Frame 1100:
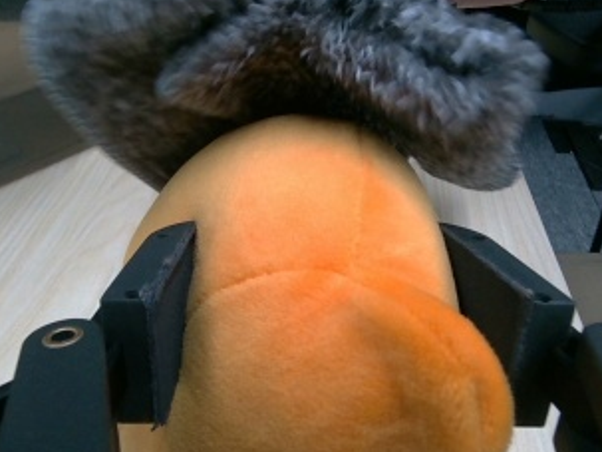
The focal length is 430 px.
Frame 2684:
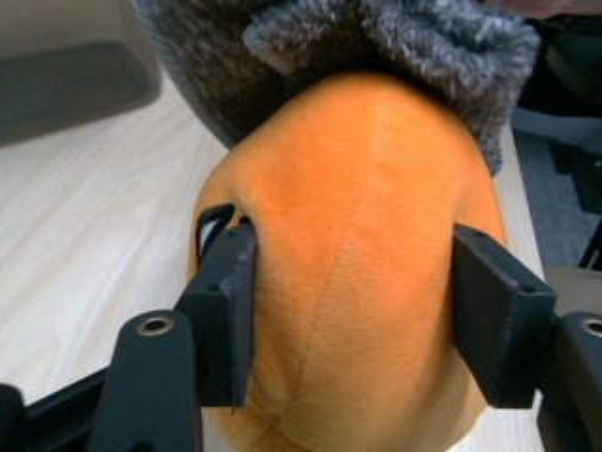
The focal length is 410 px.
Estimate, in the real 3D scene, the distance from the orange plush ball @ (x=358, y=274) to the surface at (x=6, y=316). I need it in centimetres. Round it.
19
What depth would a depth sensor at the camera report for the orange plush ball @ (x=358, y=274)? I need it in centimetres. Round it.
8
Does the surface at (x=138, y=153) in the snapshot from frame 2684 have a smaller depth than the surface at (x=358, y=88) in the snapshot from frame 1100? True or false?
False
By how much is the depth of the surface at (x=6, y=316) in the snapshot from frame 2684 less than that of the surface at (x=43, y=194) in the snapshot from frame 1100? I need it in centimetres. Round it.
7
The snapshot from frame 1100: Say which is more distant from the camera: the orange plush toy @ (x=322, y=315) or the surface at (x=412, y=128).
surface at (x=412, y=128)
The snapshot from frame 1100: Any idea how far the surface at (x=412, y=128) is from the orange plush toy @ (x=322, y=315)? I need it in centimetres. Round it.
5
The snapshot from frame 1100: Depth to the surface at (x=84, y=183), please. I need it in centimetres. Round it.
27
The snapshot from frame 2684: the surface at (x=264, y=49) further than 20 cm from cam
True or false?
False
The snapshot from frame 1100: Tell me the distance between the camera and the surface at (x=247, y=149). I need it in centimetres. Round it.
10
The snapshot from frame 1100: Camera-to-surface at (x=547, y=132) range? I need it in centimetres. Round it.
137
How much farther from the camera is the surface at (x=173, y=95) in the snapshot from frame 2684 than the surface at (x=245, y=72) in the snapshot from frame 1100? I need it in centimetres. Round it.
22
